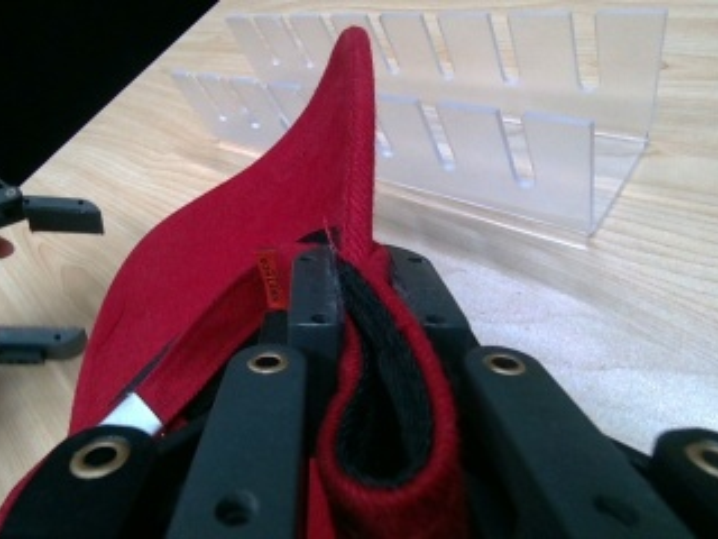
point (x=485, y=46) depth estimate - 26 cm
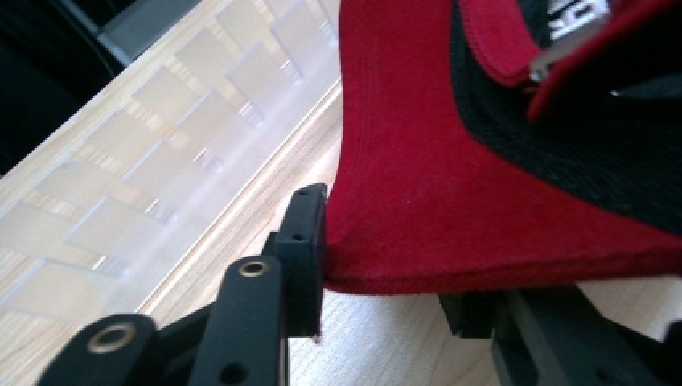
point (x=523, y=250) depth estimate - 6 cm
